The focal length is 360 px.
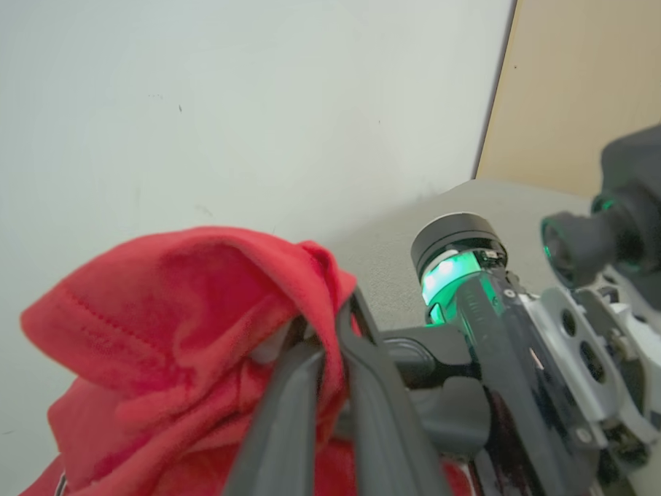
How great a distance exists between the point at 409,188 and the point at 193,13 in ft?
2.743

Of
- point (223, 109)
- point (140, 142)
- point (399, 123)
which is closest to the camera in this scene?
point (140, 142)

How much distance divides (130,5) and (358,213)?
0.685 metres

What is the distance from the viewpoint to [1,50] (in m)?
0.361

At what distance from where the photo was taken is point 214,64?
0.556 metres

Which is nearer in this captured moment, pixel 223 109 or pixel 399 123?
pixel 223 109

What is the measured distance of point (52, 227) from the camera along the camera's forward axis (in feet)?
1.449

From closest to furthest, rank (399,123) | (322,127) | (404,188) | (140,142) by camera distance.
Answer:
(140,142) → (322,127) → (399,123) → (404,188)

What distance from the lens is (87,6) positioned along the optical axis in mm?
409

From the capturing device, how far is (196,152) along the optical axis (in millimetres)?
572

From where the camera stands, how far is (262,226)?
28.79 inches

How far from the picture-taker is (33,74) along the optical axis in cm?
38.8

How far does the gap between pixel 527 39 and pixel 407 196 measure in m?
0.558

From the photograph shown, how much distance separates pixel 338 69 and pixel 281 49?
16.5 cm

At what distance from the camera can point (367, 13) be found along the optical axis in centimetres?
78.5

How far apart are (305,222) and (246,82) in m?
0.326

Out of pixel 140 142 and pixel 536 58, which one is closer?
pixel 140 142

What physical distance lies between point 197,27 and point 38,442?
653 millimetres

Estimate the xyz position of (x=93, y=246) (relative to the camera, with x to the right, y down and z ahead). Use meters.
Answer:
(-0.330, -0.003, 0.486)

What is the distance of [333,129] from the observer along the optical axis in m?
0.815

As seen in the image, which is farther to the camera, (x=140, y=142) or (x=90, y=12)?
(x=140, y=142)

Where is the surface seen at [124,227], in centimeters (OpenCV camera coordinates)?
(-30.2, -3.1, 51.4)

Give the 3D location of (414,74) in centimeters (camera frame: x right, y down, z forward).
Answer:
(23.3, -48.2, 100.6)
